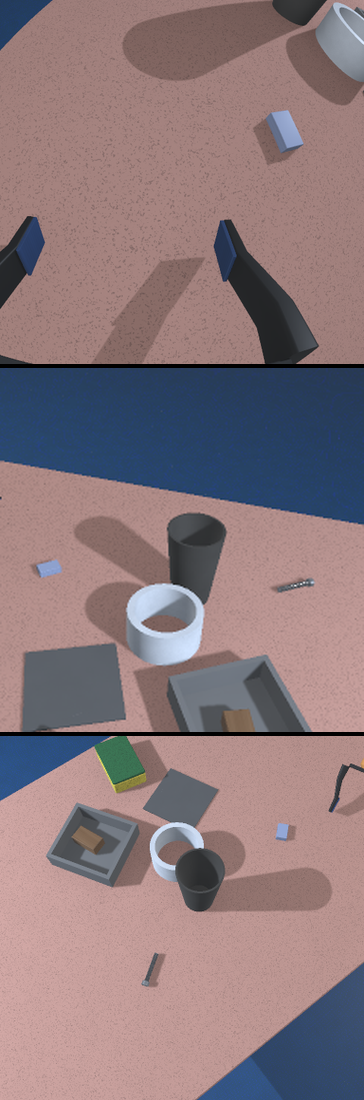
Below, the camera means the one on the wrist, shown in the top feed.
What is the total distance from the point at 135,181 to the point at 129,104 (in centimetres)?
5.8

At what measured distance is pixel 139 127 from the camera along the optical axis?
6.43 inches

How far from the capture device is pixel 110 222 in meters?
0.143

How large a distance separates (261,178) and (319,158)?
0.066 metres

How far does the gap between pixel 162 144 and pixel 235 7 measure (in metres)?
0.199

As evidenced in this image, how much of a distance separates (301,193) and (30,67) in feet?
0.800

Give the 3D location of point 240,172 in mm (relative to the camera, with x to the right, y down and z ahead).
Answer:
(41, -7, 168)

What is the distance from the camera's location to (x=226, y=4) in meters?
0.225

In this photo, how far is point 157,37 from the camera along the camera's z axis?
7.51 inches

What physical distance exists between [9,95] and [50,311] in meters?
0.169

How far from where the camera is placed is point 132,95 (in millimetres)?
170

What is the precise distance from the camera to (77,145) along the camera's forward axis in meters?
0.152

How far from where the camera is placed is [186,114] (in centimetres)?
17.3

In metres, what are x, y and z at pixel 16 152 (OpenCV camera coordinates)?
(-0.116, -0.022, 0.143)

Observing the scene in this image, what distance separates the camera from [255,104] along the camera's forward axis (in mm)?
187

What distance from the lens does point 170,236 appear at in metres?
0.148

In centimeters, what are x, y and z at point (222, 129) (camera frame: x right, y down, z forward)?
(3.0, -3.8, 17.4)

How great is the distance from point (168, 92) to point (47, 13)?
0.548ft
